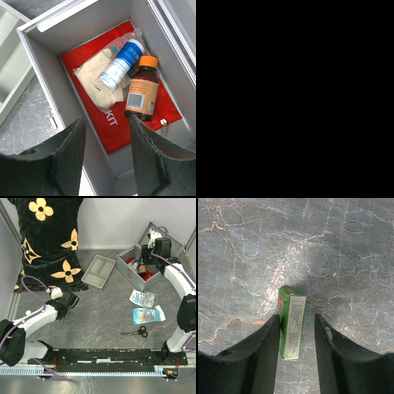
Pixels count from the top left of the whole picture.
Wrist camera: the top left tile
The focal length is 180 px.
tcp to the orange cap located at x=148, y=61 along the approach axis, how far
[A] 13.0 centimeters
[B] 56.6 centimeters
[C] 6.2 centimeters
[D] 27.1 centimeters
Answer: [A]
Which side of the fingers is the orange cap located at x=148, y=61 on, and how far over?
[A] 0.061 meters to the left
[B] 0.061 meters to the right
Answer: [B]
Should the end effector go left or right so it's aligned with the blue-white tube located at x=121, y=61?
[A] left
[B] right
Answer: [B]
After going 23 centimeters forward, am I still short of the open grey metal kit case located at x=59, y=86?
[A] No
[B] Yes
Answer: [A]
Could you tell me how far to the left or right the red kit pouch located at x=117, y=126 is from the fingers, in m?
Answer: 0.014 meters to the right
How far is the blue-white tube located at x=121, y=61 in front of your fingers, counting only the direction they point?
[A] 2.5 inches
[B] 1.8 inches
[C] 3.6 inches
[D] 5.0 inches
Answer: [D]
